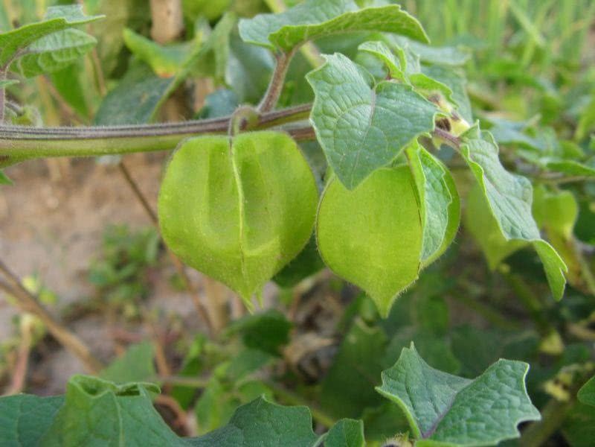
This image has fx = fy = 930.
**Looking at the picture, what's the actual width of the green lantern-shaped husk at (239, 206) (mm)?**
34 mm.

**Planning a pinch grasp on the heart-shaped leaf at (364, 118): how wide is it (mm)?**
21 mm.

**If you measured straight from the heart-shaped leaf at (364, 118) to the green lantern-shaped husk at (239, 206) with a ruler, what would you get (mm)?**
37 mm.

